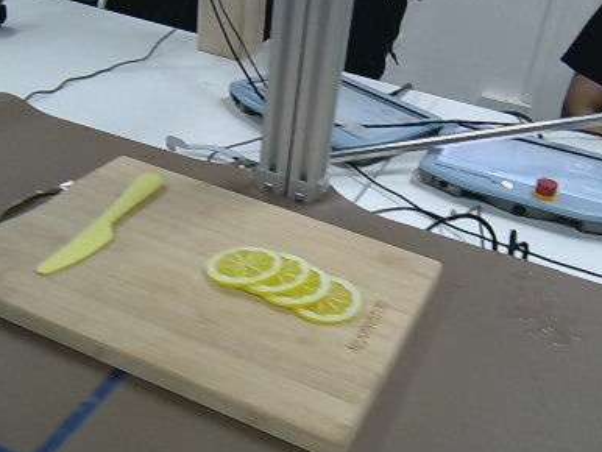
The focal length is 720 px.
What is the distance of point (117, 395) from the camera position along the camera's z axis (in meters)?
0.462

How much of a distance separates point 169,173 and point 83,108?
46.6 cm

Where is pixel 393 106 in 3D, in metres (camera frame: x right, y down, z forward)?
(0.150, -0.193, 1.174)

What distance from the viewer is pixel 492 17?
240.8cm

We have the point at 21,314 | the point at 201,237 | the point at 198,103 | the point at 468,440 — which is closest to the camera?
the point at 468,440

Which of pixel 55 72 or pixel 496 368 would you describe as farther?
pixel 55 72

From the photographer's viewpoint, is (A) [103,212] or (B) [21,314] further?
(A) [103,212]

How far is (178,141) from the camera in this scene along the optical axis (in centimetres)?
100.5

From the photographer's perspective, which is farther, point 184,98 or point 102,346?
point 184,98

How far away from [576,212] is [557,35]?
1.619 metres

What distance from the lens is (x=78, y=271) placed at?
54.3 cm

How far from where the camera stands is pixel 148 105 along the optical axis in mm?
1137

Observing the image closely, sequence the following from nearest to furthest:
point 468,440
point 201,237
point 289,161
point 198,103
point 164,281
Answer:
point 468,440, point 164,281, point 201,237, point 289,161, point 198,103

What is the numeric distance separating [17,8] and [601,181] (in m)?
1.153

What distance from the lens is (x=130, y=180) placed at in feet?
2.202

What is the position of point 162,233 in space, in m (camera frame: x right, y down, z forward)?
(-0.115, 0.006, 0.603)

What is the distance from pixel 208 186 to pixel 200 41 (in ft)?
2.546

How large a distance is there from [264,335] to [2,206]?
291 mm

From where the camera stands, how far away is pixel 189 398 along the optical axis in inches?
18.23

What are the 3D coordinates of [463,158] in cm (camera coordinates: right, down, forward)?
(23.5, -9.8, 104.1)

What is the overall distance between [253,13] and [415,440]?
3.521ft

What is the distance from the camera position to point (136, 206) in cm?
63.1

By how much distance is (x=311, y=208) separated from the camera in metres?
0.689
